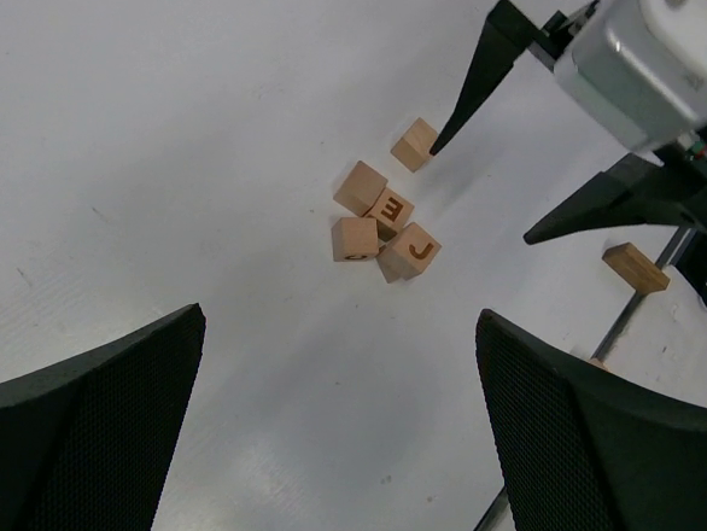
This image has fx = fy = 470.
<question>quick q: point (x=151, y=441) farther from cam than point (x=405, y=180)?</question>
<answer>no</answer>
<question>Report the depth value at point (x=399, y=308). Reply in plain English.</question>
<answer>The distance from the camera to point (x=399, y=308) is 402 mm.</answer>
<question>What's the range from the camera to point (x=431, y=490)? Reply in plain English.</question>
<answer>The z-distance from the camera to point (x=431, y=490) is 377 mm.</answer>
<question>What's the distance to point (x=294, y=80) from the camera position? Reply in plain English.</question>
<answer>Point (x=294, y=80) has a depth from the camera of 419 mm.</answer>
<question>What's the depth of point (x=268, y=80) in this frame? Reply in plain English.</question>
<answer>The z-distance from the camera to point (x=268, y=80) is 411 mm.</answer>
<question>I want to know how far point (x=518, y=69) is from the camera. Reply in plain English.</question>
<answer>From the lens, point (x=518, y=69) is about 505 mm away.</answer>
